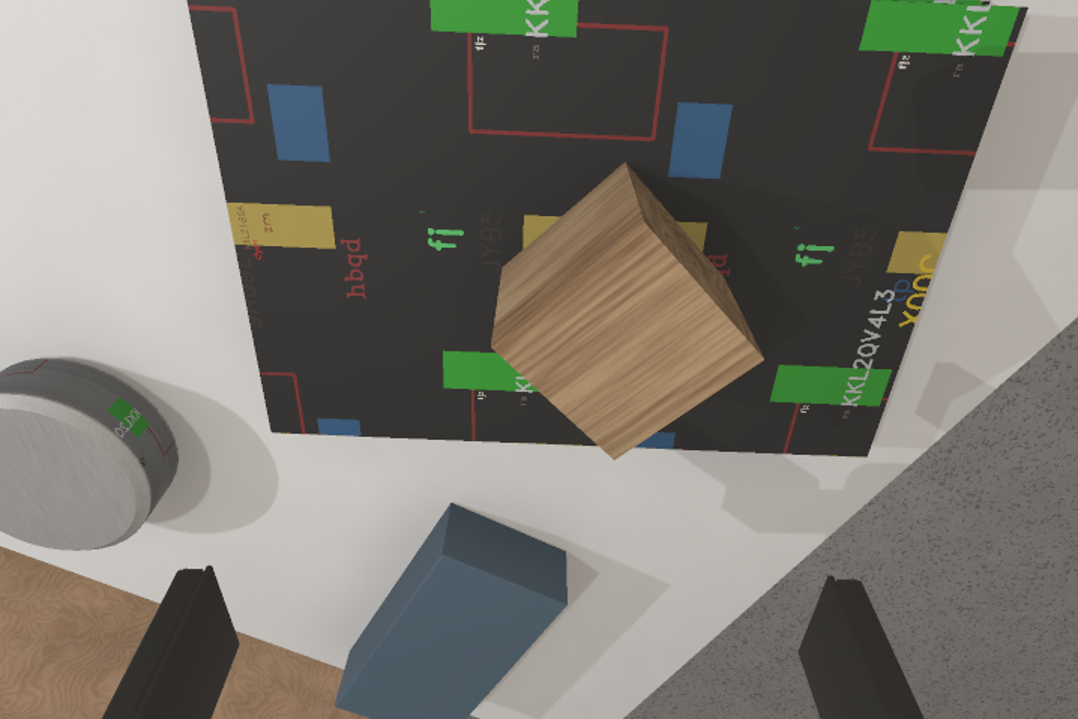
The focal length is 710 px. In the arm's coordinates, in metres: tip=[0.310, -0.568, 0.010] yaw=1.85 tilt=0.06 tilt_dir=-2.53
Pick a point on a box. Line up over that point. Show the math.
Box: at (454, 620)
Where the gripper would land: (532, 353)
Error right in the image ≈ -0.036 m
Error up in the image ≈ -0.175 m
Image right, in the arm's axes = (cos(yaw), sin(yaw)) = (cos(1.85), sin(1.85)) = (-0.276, 0.961)
Image up, in the arm's axes = (-sin(yaw), cos(yaw)) = (-0.961, -0.276)
Move = error right × image right + error up × image up = -0.036 × (-0.276, 0.961) + (-0.175) × (-0.961, -0.276) = (0.178, 0.014) m
Goal = tip + move = (0.310, -0.568) + (0.178, 0.014) = (0.488, -0.554) m
Distance to move = √(0.178² + 0.014²) = 0.179 m
Already lined up (within 0.02 m)? 0.179 ≥ 0.02, so no
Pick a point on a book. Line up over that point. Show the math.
Book: at (524, 122)
Where the gripper would land: (532, 353)
Error right in the image ≈ -0.005 m
Error up in the image ≈ 0.052 m
Image right, in the arm's axes = (cos(yaw), sin(yaw)) = (cos(1.85), sin(1.85)) = (-0.276, 0.961)
Image up, in the arm's axes = (-sin(yaw), cos(yaw)) = (-0.961, -0.276)
Move = error right × image right + error up × image up = -0.005 × (-0.276, 0.961) + 0.052 × (-0.961, -0.276) = (-0.049, -0.019) m
Goal = tip + move = (0.310, -0.568) + (-0.049, -0.019) = (0.261, -0.587) m
Distance to move = √((-0.049)² + (-0.019)²) = 0.053 m
Already lined up (within 0.02 m)? 0.053 ≥ 0.02, so no
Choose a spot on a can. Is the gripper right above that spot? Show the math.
Can: at (59, 455)
Where the gripper would land: (532, 353)
Error right in the image ≈ -0.191 m
Error up in the image ≈ -0.081 m
Image right, in the arm's axes = (cos(yaw), sin(yaw)) = (cos(1.85), sin(1.85)) = (-0.276, 0.961)
Image up, in the arm's axes = (-sin(yaw), cos(yaw)) = (-0.961, -0.276)
Move = error right × image right + error up × image up = -0.191 × (-0.276, 0.961) + (-0.081) × (-0.961, -0.276) = (0.131, -0.161) m
Goal = tip + move = (0.310, -0.568) + (0.131, -0.161) = (0.441, -0.729) m
Distance to move = √(0.131² + (-0.161)²) = 0.208 m
Lined up (within 0.02 m)? 0.208 ≥ 0.02, so no
